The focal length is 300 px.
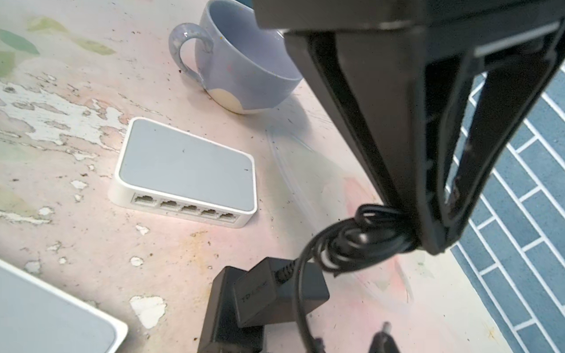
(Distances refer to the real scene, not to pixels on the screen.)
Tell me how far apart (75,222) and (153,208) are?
4.4 centimetres

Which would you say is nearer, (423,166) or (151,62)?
(423,166)

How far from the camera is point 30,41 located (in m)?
0.297

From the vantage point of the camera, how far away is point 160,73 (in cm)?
35.6

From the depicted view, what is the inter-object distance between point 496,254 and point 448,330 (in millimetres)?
189

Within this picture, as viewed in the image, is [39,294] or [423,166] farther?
[39,294]

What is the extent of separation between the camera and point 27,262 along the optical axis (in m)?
0.202

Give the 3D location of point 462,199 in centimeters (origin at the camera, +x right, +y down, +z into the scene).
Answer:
(5.9, 0.7, 8.8)

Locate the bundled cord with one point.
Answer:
(364,243)

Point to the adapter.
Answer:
[278, 292]

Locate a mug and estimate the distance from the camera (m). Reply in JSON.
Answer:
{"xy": [237, 76], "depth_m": 0.325}

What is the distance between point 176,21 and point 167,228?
29.5 cm

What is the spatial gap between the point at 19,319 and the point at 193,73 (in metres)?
0.241

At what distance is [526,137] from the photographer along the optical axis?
0.417 meters

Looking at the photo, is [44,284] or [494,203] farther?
[494,203]

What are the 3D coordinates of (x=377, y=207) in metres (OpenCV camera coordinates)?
(0.029, 0.009, 0.087)

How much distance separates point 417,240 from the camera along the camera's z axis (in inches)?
3.62

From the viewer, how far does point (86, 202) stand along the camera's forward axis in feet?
0.776

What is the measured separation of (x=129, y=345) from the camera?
0.646 feet

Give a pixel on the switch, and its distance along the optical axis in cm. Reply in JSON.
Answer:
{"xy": [186, 172], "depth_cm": 26.3}

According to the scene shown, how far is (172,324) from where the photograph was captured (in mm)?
213
